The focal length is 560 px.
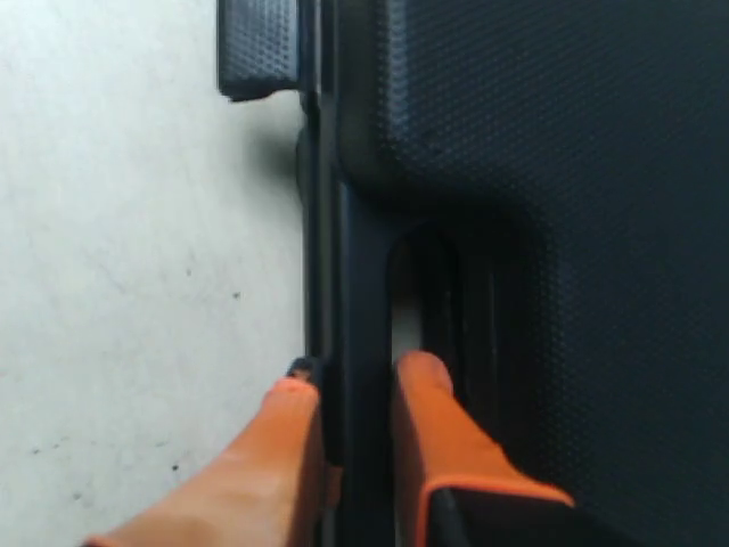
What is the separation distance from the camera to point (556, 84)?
0.116 meters

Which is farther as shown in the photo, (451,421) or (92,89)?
(92,89)

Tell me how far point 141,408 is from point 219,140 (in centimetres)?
7.6

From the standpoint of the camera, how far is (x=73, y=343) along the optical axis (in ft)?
0.477

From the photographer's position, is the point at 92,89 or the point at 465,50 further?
the point at 92,89

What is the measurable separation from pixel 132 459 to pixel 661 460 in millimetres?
126

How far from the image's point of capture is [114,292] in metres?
0.149

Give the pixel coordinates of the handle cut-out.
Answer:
(420, 285)

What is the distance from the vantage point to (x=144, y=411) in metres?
0.149

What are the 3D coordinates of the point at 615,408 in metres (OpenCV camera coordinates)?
(0.052, 0.032, 0.116)

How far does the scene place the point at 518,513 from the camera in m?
0.063

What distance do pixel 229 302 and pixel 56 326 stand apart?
43 mm

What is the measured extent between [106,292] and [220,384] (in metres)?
0.039

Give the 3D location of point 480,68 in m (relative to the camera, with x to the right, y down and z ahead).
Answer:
(0.023, -0.036, 0.111)

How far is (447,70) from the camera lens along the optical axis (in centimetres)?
10.8

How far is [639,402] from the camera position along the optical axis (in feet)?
0.388

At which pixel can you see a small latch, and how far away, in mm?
(261,46), 124 mm

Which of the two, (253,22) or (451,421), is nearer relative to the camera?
(451,421)

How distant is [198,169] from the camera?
0.521 feet
